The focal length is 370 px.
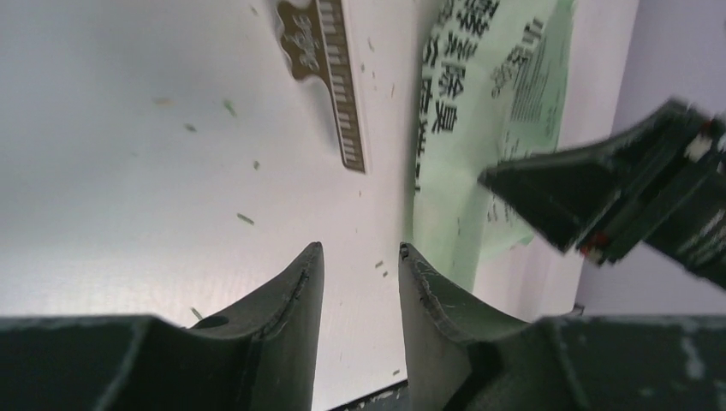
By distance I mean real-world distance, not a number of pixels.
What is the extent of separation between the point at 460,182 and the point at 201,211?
0.192 metres

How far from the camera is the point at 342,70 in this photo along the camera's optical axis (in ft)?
0.600

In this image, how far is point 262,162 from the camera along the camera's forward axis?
0.655ft

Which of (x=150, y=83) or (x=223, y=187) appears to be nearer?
(x=150, y=83)

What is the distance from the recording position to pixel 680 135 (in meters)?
0.184

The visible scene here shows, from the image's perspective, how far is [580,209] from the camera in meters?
0.229

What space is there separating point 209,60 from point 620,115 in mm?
797

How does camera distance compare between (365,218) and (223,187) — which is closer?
(223,187)

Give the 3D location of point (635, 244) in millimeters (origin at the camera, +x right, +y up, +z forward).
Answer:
(154, -21, 207)

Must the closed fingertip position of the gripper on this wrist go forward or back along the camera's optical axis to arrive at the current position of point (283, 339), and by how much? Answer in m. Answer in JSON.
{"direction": "back", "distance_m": 0.079}

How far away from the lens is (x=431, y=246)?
0.970 ft

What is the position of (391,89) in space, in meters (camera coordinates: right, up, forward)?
(0.019, 0.083, 0.259)

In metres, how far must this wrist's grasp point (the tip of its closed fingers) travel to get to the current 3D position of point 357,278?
0.123

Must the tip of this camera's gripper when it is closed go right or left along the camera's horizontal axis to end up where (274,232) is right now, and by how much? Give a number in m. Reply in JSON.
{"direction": "left", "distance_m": 0.051}

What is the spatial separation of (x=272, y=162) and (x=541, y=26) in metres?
0.257

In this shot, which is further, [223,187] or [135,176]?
[223,187]

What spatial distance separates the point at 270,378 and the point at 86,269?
0.135m

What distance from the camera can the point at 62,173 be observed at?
0.464ft

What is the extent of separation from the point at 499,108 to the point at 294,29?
202 millimetres

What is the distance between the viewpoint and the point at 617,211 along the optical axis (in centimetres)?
21.6

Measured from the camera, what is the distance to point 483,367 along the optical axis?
4.9cm

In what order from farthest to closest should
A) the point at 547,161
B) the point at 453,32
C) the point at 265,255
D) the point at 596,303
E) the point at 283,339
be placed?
1. the point at 596,303
2. the point at 453,32
3. the point at 547,161
4. the point at 265,255
5. the point at 283,339

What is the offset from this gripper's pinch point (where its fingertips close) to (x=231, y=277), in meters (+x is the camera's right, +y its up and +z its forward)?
(-0.071, -0.021, 0.049)

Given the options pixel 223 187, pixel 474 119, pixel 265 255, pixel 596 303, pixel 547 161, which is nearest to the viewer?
pixel 223 187

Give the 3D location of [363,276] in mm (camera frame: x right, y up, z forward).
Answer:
(-1, -52, 272)

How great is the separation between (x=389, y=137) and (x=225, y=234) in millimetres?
134

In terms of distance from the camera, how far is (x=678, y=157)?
18.9 centimetres
